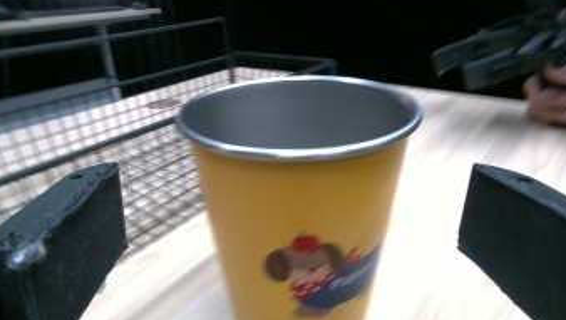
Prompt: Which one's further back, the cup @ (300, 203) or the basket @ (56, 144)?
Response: basket

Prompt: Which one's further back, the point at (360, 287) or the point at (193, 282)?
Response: point at (193, 282)

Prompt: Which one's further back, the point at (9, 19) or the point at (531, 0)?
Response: point at (9, 19)

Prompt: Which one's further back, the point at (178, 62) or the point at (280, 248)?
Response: point at (178, 62)

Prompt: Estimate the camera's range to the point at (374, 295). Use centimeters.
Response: 19.9

